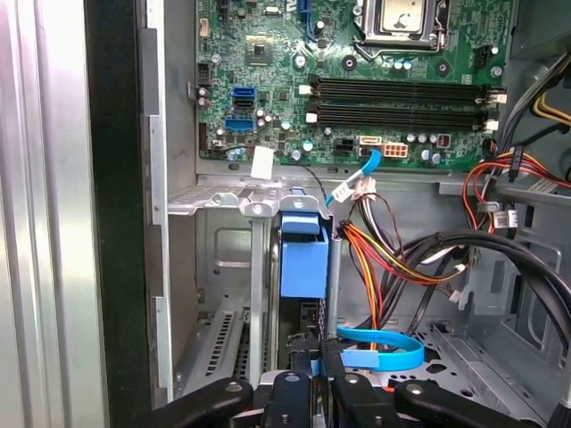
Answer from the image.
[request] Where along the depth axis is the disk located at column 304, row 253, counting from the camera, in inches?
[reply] 6.5 in
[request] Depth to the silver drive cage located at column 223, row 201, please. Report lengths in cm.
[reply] 15.8 cm
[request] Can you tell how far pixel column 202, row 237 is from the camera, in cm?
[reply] 32.2 cm
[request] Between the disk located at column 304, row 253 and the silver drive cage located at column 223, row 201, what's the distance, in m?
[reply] 0.044 m
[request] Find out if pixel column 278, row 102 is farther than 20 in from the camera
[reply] nope
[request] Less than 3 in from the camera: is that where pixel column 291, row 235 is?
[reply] nope
